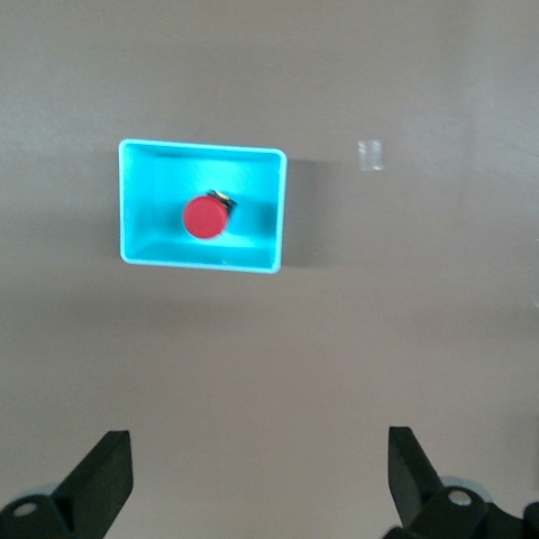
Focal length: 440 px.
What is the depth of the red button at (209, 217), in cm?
38.1
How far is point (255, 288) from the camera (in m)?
0.472
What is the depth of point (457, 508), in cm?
10.1
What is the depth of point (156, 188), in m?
0.447
